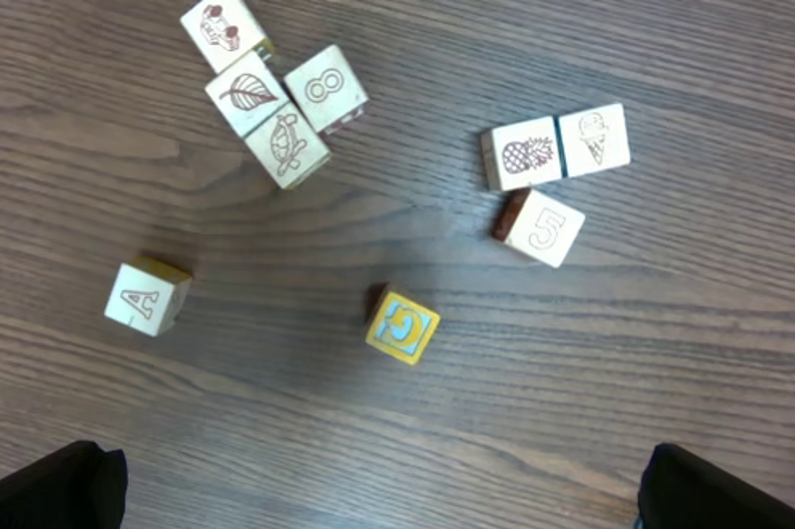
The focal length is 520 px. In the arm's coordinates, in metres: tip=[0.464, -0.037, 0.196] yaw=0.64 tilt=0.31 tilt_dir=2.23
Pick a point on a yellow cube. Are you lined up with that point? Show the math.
Yellow cube: pixel (404, 323)
Going straight down, the gripper lands at: (364, 297)
Error right in the image ≈ 0.020 m
Error up in the image ≈ -0.008 m
Image right, in the arm's axes = (cos(yaw), sin(yaw)) = (cos(0.64), sin(0.64)) = (0.802, 0.597)
Image up, in the arm's axes = (-sin(yaw), cos(yaw)) = (-0.597, 0.802)
Move = error right * image right + error up * image up = 0.020 * (0.802, 0.597) + (-0.008) * (-0.597, 0.802) = (0.021, 0.006) m
New position = tip + move = (0.464, -0.037) + (0.021, 0.006) = (0.485, -0.031) m
Distance to move = sqrt(0.021^2 + 0.006^2) = 0.022 m
Lined up (within 0.02 m)? 0.022 >= 0.02, so no
